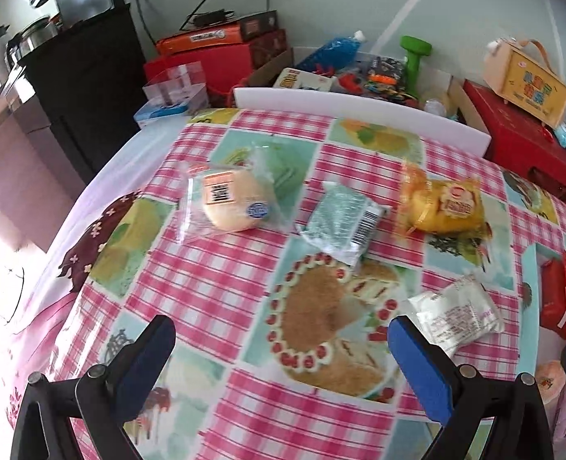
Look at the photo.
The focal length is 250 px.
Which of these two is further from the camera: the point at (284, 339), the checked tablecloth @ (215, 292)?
the checked tablecloth @ (215, 292)
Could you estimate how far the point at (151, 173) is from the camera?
roughly 297 mm
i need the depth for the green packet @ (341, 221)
roughly 200 mm
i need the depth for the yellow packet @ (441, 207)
roughly 182 mm
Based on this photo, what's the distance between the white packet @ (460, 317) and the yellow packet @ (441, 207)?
roughly 91 mm
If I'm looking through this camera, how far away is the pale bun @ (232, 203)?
roughly 207 mm
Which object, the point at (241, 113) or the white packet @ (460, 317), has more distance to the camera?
the point at (241, 113)
